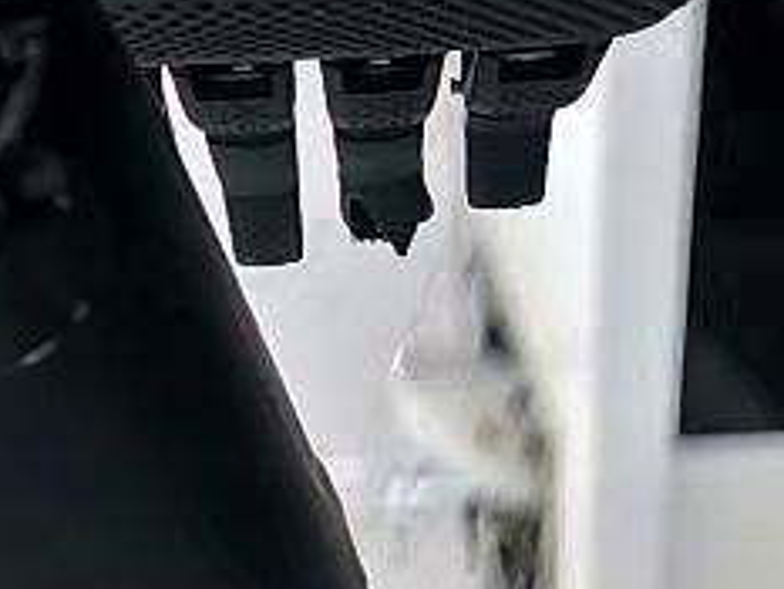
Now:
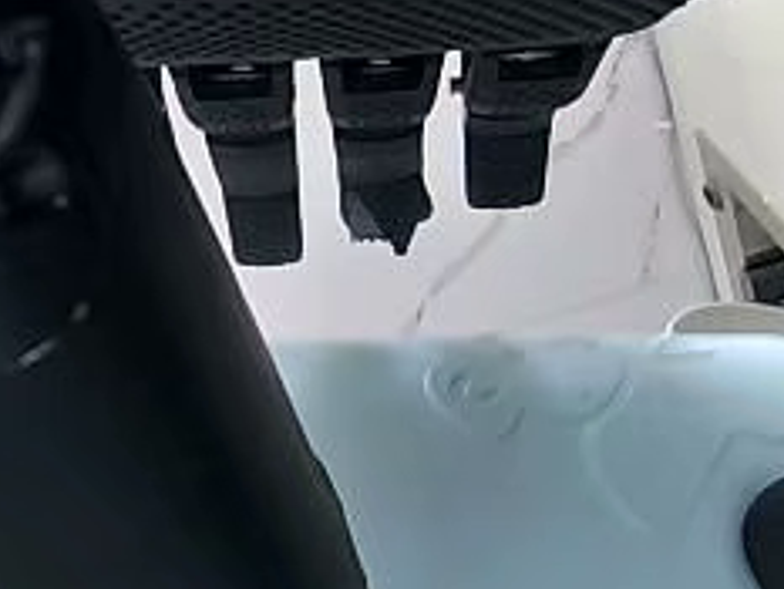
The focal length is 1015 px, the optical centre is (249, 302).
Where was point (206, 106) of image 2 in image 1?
on the gripper
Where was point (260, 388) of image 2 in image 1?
on the gripper
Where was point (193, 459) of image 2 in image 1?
on the gripper
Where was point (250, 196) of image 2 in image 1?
on the gripper
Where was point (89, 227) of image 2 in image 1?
on the gripper
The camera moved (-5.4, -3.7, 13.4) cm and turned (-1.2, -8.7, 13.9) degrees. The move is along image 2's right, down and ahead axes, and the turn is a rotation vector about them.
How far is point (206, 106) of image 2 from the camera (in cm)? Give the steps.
Match in image 1: it moves with the camera, so can't triangulate
Depth ~ 14.8 cm
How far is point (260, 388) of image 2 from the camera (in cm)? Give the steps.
Match in image 1: it moves with the camera, so can't triangulate
Depth ~ 8.2 cm
